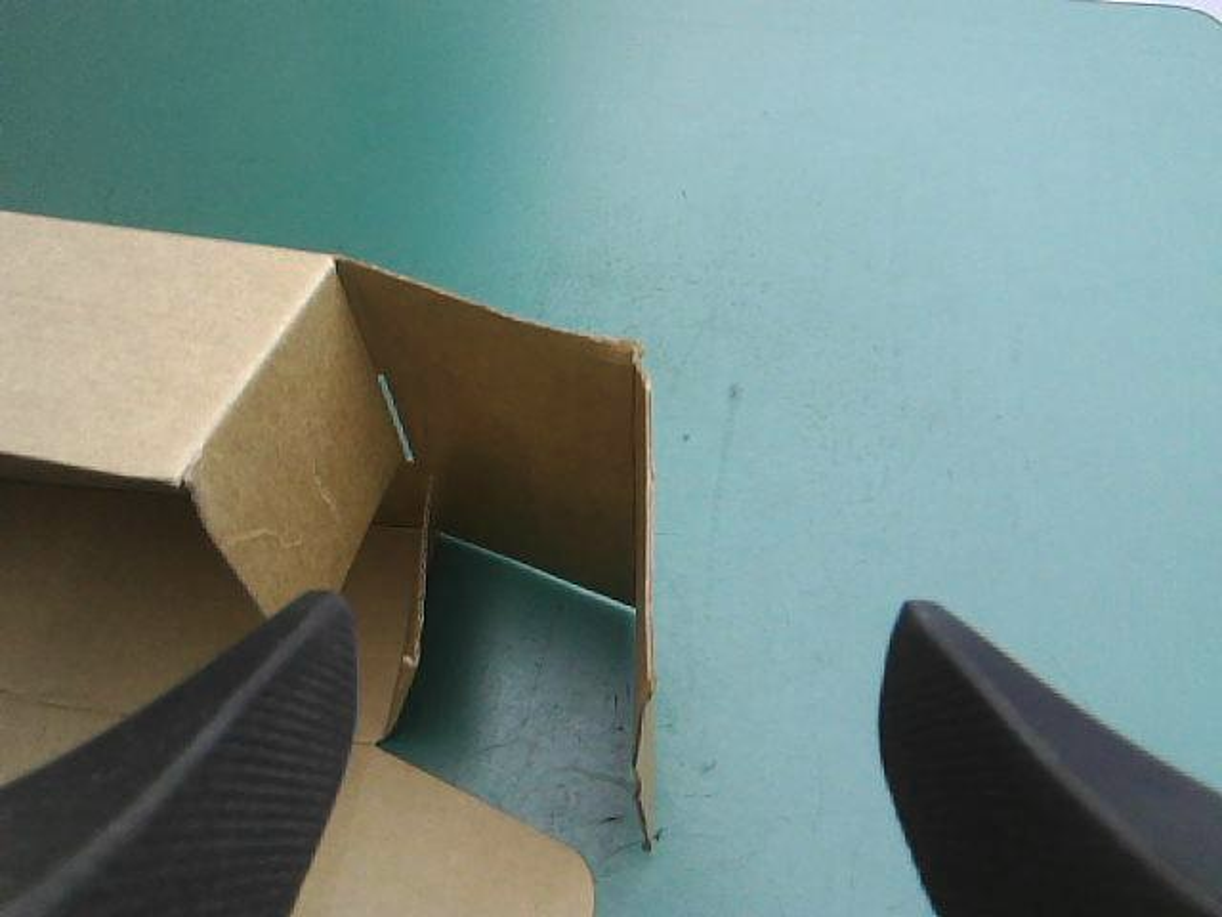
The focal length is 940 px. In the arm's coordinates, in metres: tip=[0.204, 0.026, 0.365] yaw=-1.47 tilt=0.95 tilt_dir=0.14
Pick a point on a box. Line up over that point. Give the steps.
Box: pixel (243, 428)
Spot straight below the gripper: (637, 914)
Error right in the picture ≈ -0.117 m
Error up in the picture ≈ 0.111 m
Picture right, in the arm's axes = (cos(yaw), sin(yaw)) = (cos(-1.47), sin(-1.47)) = (0.101, -0.995)
Picture up, in the arm's axes = (-sin(yaw), cos(yaw)) = (0.995, 0.101)
Move = error right · picture right + error up · picture up = -0.117 · (0.101, -0.995) + 0.111 · (0.995, 0.101) = (0.099, 0.128) m
Goal = tip + move = (0.204, 0.026) + (0.099, 0.128) = (0.303, 0.154) m
Distance to move = √(0.099² + 0.128²) = 0.162 m
Lined up already (within 0.02 m)? 0.162 ≥ 0.02, so no
